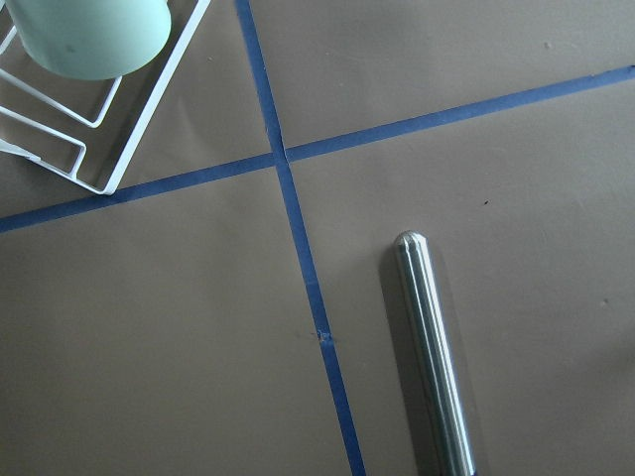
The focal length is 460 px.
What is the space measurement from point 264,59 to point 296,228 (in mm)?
121

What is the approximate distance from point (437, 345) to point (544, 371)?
0.09 m

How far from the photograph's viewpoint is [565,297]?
1.100 feet

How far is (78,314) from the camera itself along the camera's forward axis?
12.86 inches

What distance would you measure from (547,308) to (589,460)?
0.12 m

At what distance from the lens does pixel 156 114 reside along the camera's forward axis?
1.063ft

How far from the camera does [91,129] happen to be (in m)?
0.32

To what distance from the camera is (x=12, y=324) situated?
326 millimetres

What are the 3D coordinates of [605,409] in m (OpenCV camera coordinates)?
(0.212, 0.124, 0.338)

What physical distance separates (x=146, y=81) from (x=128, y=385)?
0.21 meters

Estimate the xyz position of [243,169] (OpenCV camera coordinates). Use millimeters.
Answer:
(-53, -51, 327)

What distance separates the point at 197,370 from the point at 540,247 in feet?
0.86

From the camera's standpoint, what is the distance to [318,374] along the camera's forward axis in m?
0.33

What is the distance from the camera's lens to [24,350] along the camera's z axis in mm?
326

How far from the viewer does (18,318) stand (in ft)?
1.07

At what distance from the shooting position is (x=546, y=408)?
1.107 ft

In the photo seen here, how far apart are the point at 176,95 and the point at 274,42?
0.08 meters

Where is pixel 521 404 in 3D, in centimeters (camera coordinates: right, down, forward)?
(14.9, 11.9, 33.7)
